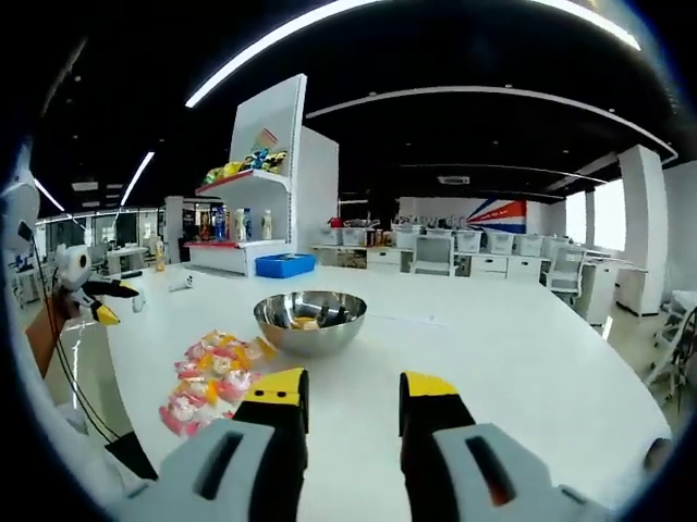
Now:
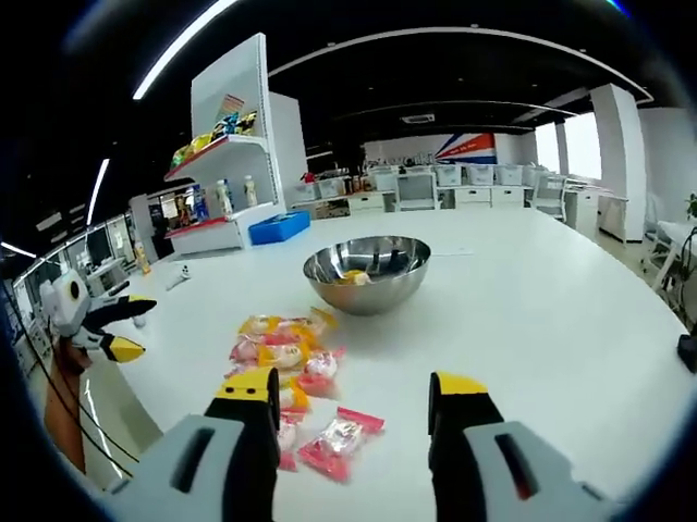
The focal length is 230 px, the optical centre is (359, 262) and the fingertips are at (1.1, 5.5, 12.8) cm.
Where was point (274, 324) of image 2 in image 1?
[226, 341]
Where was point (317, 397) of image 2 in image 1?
[223, 400]
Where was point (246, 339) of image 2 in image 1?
[200, 345]
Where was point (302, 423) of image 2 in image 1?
[201, 408]
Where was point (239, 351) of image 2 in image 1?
[192, 351]
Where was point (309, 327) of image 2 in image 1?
[246, 351]
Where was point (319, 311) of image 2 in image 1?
[262, 342]
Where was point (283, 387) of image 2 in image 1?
[203, 383]
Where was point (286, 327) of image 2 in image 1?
[232, 346]
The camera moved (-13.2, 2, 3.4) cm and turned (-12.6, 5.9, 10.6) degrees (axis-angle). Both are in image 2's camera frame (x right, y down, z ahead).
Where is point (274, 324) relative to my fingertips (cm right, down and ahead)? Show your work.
In image 1: (226, 341)
Lens distortion: too large to triangulate
Depth ≈ 33.8 cm
Right of the camera ≈ -13.4 cm
Down from the camera ≈ 9.9 cm
Offset = (right, down, depth) − fingertips = (-13.4, 9.9, 33.8) − (1.1, 5.5, 12.8) = (-14.5, 4.4, 21.0) cm
Between the fingers? no
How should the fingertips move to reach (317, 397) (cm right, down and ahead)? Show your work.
In image 1: (223, 400)
Lens distortion: too large to triangulate
Depth ≈ 22.1 cm
Right of the camera ≈ -4.6 cm
Down from the camera ≈ 15.1 cm
Offset = (right, down, depth) − fingertips = (-4.6, 15.1, 22.1) − (1.1, 5.5, 12.8) = (-5.7, 9.6, 9.3) cm
Between the fingers? no
